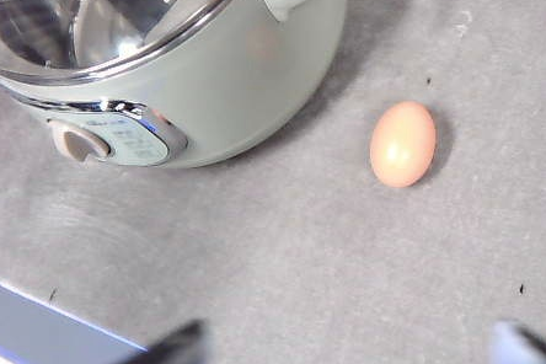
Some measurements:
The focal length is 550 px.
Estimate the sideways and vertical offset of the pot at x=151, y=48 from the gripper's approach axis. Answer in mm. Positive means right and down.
[-108, -53]
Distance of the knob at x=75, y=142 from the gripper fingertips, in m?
0.292
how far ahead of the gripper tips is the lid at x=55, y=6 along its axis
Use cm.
35.0
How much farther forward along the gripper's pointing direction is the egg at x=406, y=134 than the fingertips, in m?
0.240
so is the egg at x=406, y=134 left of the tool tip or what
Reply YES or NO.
NO
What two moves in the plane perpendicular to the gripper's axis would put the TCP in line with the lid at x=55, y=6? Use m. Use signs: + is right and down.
[-0.231, -0.075]
